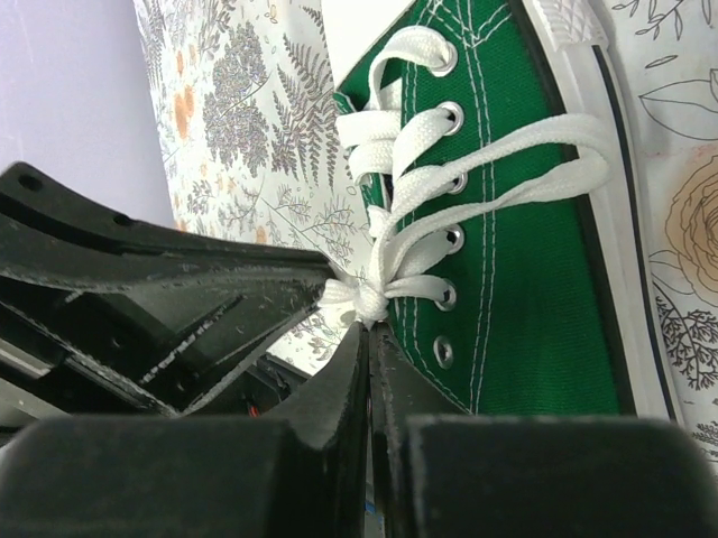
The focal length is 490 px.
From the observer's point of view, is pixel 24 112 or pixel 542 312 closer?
pixel 542 312

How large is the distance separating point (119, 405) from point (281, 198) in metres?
0.190

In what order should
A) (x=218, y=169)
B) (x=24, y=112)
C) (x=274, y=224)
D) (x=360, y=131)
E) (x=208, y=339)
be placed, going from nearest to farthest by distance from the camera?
(x=360, y=131) → (x=208, y=339) → (x=274, y=224) → (x=218, y=169) → (x=24, y=112)

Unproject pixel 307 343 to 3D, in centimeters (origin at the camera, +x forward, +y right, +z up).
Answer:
(34.8, -3.6, -5.3)

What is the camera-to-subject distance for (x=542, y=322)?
12.9 centimetres

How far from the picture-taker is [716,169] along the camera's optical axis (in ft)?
0.390

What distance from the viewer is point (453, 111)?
0.455ft

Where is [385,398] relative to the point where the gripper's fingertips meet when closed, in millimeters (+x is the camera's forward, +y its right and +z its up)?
(-61, 1, -4)

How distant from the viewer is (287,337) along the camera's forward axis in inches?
14.85

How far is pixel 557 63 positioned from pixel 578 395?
87mm

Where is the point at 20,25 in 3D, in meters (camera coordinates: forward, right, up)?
(0.605, -0.415, 0.300)

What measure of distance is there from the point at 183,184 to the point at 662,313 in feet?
1.696

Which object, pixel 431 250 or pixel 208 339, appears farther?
pixel 208 339

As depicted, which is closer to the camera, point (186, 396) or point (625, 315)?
point (625, 315)

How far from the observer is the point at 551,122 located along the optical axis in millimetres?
122

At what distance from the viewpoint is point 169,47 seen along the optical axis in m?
0.493

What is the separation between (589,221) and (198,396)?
151 millimetres

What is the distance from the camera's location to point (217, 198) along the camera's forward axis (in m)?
0.459

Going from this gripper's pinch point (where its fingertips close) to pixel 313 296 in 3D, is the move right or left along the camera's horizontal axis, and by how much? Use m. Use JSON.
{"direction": "left", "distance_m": 0.021}

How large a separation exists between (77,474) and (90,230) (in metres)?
0.162

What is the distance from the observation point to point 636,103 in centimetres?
13.2

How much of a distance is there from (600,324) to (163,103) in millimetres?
560

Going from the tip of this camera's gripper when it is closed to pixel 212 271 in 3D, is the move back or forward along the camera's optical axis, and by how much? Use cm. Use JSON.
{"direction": "forward", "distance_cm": 2.2}

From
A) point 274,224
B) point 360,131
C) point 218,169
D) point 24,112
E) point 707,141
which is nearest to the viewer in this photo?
point 707,141

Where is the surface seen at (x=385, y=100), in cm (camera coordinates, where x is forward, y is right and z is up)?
(15.4, 0.8, 5.4)

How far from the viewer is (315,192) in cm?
29.6

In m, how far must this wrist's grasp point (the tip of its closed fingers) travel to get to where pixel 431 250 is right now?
0.032
